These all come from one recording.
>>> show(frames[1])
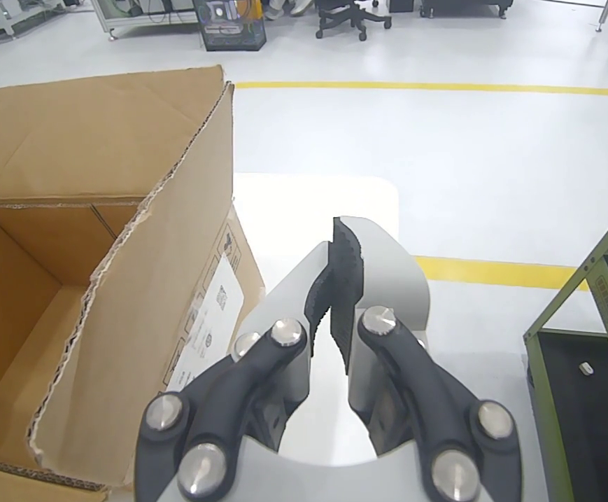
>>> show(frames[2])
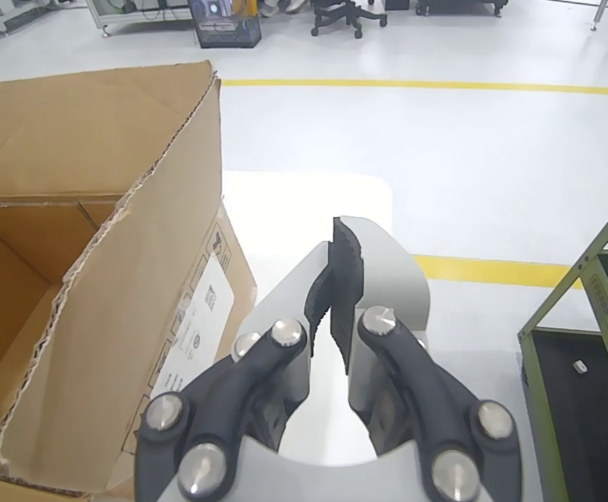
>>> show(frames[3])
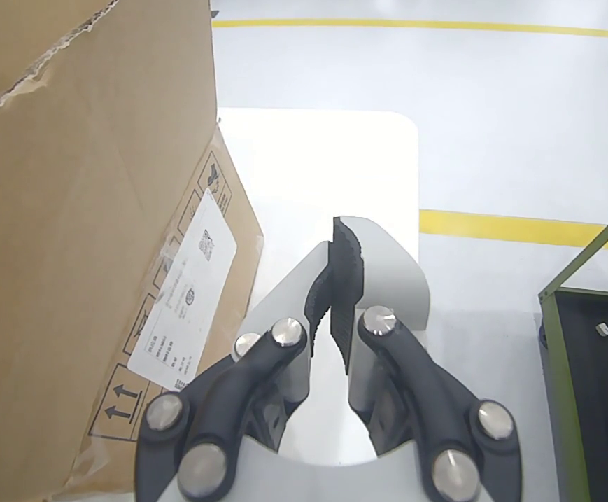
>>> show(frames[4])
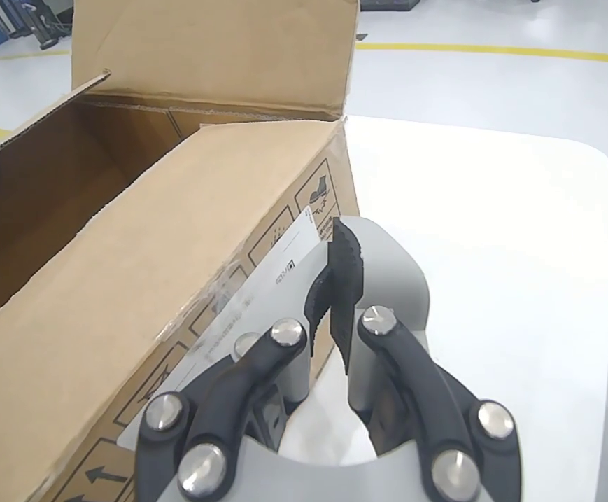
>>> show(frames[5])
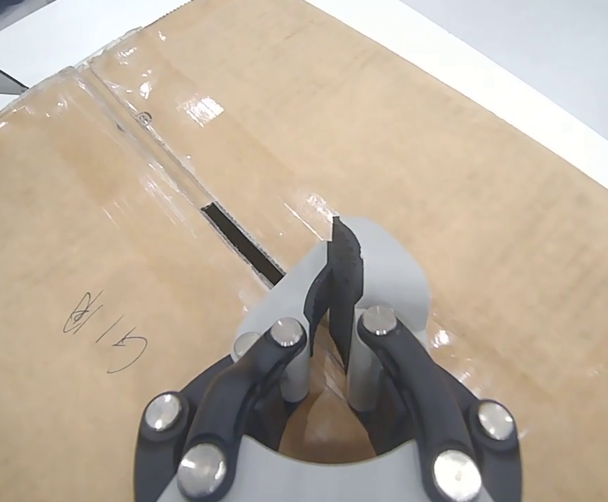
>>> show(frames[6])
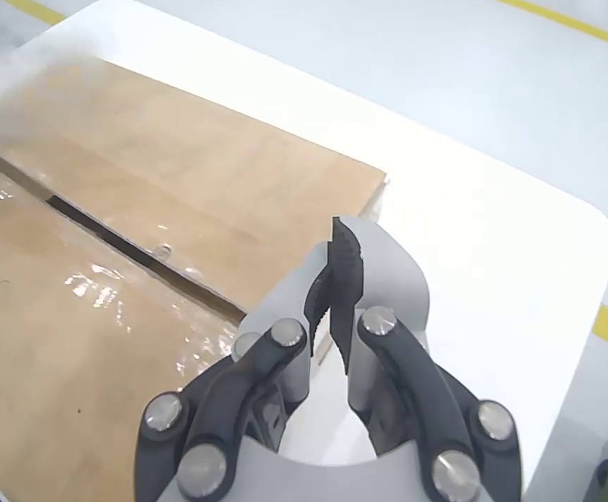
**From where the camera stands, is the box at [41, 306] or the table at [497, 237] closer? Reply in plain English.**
The box is nearer the lens.

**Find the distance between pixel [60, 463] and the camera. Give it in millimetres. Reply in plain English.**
154 millimetres, roughly.

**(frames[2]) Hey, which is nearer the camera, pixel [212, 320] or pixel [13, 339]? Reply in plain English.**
Pixel [212, 320] is closer.

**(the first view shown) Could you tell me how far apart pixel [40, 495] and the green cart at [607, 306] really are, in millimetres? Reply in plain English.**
That's roughly 783 millimetres.

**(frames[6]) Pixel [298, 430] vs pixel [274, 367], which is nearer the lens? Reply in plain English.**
Pixel [274, 367] is nearer.

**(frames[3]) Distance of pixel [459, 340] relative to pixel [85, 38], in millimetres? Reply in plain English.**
975 millimetres or so.

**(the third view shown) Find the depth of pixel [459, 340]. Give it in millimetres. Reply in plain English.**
It's 887 millimetres away.

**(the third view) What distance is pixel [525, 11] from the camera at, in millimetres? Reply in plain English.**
Estimated at 1841 millimetres.

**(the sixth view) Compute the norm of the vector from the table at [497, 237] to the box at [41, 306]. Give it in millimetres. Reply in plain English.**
Just about 387 millimetres.

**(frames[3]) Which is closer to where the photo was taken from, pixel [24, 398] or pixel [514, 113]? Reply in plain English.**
Closer: pixel [24, 398]

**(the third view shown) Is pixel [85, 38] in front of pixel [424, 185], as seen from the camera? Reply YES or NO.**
YES

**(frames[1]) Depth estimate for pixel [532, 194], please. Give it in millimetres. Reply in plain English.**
Around 1346 millimetres.

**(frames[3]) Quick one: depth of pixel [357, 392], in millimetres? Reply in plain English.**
It's about 95 millimetres away.

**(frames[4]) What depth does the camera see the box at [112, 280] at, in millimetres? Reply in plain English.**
153 millimetres.

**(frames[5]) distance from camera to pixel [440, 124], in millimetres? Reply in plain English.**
The camera is 145 millimetres from pixel [440, 124].

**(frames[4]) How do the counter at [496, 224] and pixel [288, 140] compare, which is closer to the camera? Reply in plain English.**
The nearer one is pixel [288, 140].

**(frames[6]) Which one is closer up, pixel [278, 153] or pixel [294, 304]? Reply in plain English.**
Pixel [294, 304], by the look of it.

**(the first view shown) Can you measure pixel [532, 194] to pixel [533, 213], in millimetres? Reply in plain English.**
Estimated: 119 millimetres.

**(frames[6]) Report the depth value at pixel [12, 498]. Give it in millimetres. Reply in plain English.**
Around 152 millimetres.

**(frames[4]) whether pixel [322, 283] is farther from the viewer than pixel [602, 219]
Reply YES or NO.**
NO

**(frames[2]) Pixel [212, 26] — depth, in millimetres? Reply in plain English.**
Close to 2635 millimetres.

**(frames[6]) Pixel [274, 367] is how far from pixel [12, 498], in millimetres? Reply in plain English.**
About 170 millimetres, straight-line.

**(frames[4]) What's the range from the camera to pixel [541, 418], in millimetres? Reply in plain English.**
The depth is 203 millimetres.

